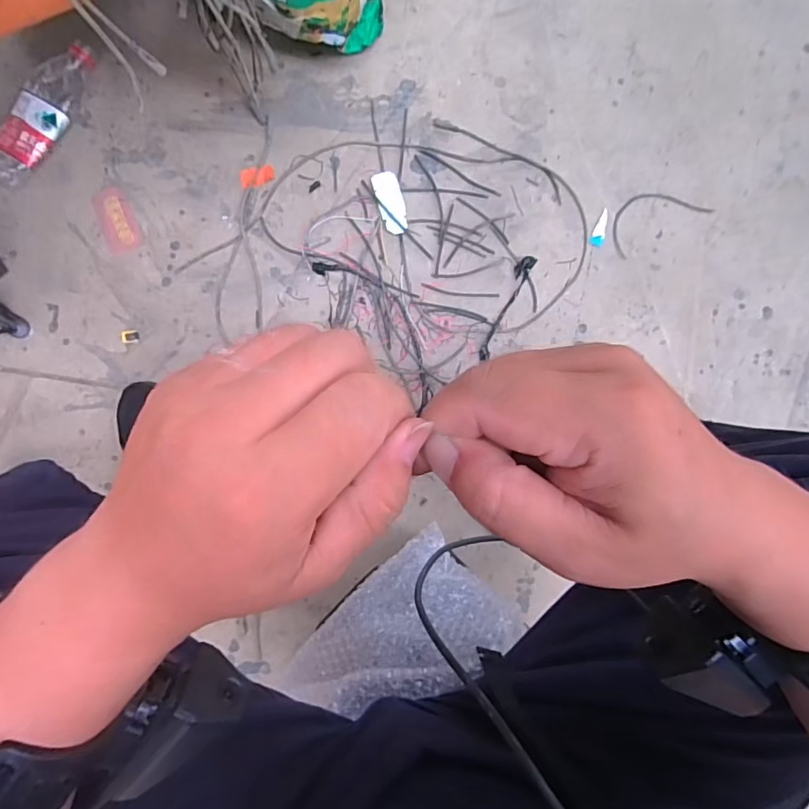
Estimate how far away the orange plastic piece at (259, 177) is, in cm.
74.7
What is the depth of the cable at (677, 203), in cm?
79.3
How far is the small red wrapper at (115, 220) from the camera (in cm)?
72.8
